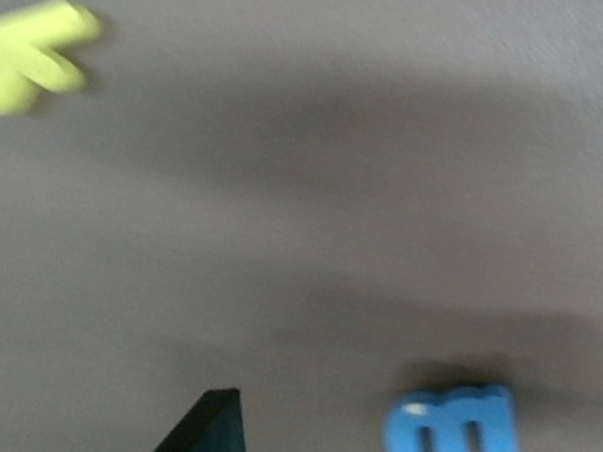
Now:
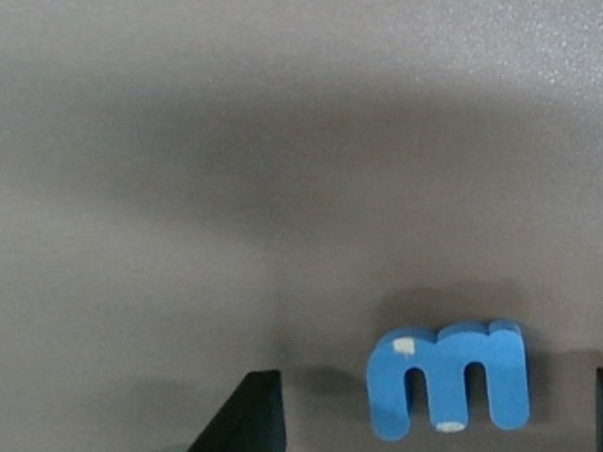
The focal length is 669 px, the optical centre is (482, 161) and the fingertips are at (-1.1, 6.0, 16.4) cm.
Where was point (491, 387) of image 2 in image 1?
[486, 440]
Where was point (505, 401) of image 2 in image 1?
[498, 449]
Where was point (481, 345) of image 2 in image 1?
[477, 408]
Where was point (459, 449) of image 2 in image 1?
out of view
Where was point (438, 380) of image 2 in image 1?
[443, 436]
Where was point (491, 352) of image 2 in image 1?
[485, 412]
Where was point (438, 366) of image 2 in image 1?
[443, 425]
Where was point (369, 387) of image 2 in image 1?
[385, 440]
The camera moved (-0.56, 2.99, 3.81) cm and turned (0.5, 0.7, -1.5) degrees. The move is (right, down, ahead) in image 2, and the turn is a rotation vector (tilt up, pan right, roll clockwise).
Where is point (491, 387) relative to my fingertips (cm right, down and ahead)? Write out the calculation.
Match in image 1: (486, 440)
Lens distortion: small
Corrected for the turn = (486, 440) rotated by (-0.5, -0.7, 1.5) degrees = (470, 447)
Shift in y = 447 - 387 = 60 px
Pixels from centre = 447 - 161 = 286 px
Depth = (focal length * move down - pixels from centre * move ahead) / shift = (669 * 2.99 - 286 * 3.81) / 60 = (2000.31 - 1089.66) / 60 = 910.65 / 60 = 15.2 cm
Right of the camera = (x - centre x) * depth / focal length = (491 - 482) * 15.2 / 669 = 0.2 cm
Down from the camera = (y - centre y) * depth / focal length = (387 - 161) * 15.2 / 669 = 5.1 cm
From the fingertips = (right, down, depth) - fingertips = (0.2, 5.1, 15.2) - (-1.1, 6.0, 16.4) = (1.3, -0.9, -1.2) cm
Would the fingertips close on that exact spot? yes
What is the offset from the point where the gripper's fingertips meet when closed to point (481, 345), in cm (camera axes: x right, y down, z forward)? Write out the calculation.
Match in image 1: (477, 408)
Lens distortion: small
Corrected for the turn = (477, 408) rotated by (-0.5, -0.7, 1.5) degrees = (462, 414)
Shift in y = 414 - 345 = 69 px
Pixels from centre = 414 - 161 = 253 px
Depth = (focal length * move down - pixels from centre * move ahead) / shift = (669 * 2.99 - 253 * 3.81) / 69 = (2000.31 - 963.93) / 69 = 1036.38 / 69 = 15.0 cm
Right of the camera = (x - centre x) * depth / focal length = (481 - 482) * 15.0 / 669 = 0.0 cm
Down from the camera = (y - centre y) * depth / focal length = (345 - 161) * 15.0 / 669 = 4.1 cm
From the fingertips = (right, down, depth) - fingertips = (0.0, 4.1, 15.0) - (-1.1, 6.0, 16.4) = (1.1, -1.9, -1.4) cm
Would the fingertips close on that exact spot? no
